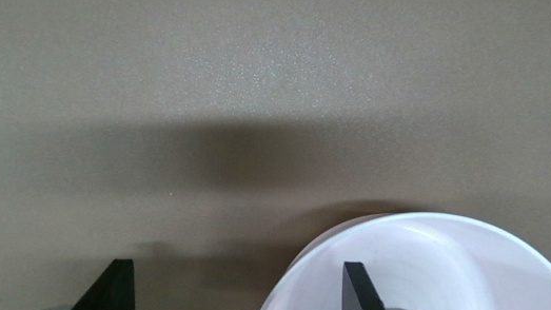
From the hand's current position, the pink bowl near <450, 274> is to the right.
